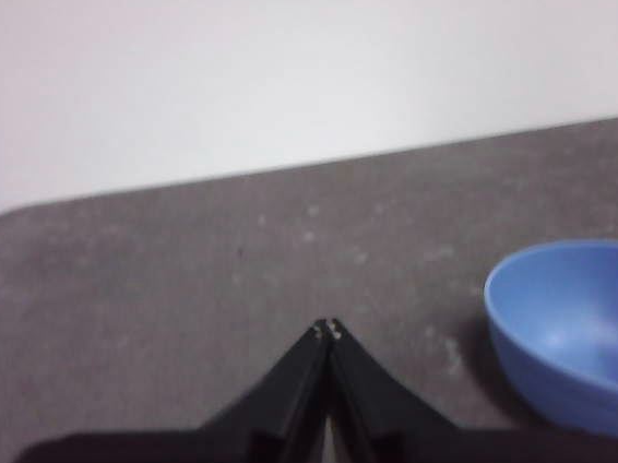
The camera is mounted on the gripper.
1. distance from camera to the point at [275, 449] (inches)? A rough figure will do. Don't use digits.
Three inches
2. Do you think the point at [578, 263] or the point at [109, 170] is closer to the camera?
The point at [578, 263]
3. What's the distance to the point at [192, 442] from the camera position (inches)? A rough figure will do. Don't use digits.
Two inches
4. Which is farther away in this picture, the point at [165, 248] or the point at [277, 461]?
The point at [165, 248]
5. The point at [110, 260] is how far from the camera (inches)? A rough figure will do. Don't use digits.
Twenty-two inches
